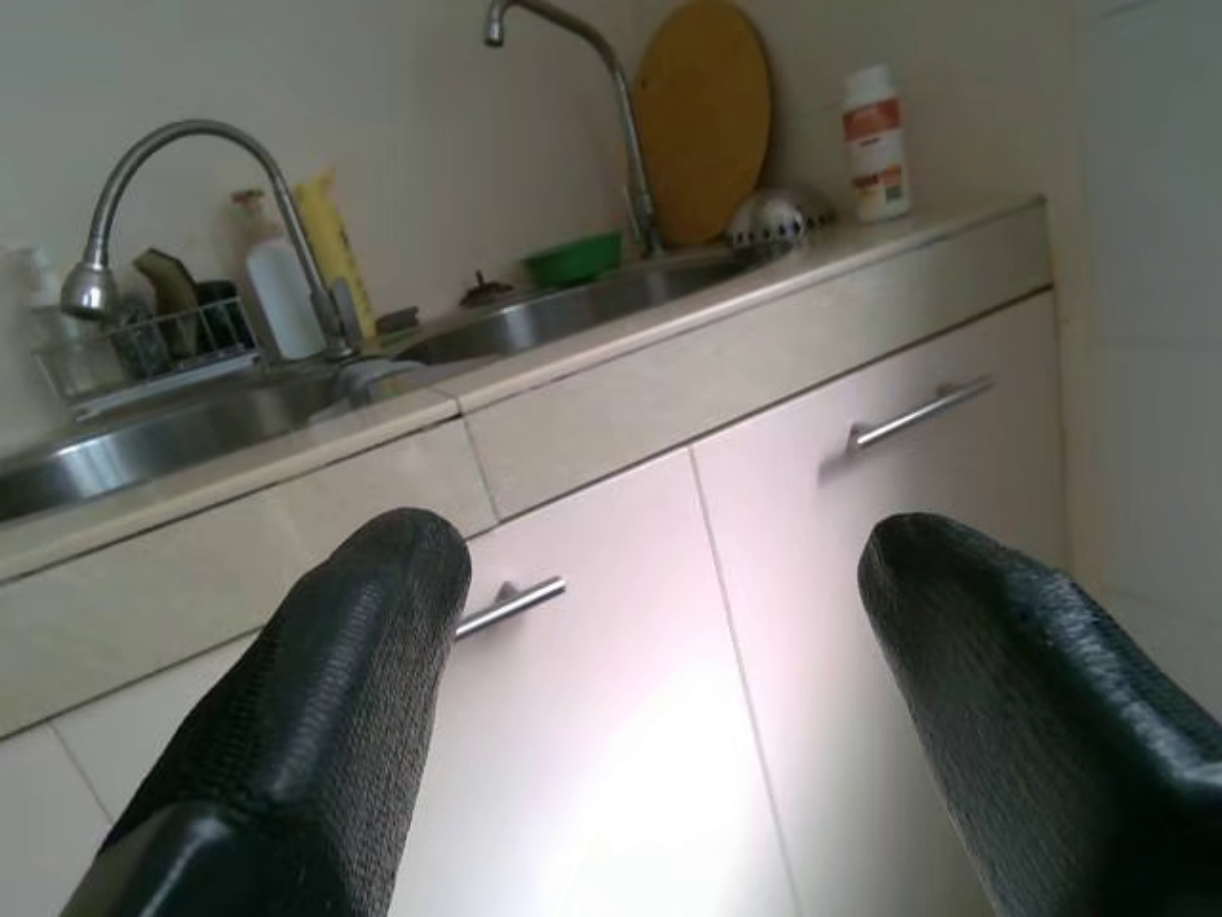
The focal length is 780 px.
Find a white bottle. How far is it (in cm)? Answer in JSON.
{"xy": [871, 104], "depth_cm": 69.9}
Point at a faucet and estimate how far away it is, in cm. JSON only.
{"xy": [642, 205], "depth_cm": 100.8}
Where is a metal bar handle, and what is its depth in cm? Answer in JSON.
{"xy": [951, 396], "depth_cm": 61.6}
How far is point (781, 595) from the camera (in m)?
0.60
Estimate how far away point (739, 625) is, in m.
0.58
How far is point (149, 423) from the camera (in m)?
0.79
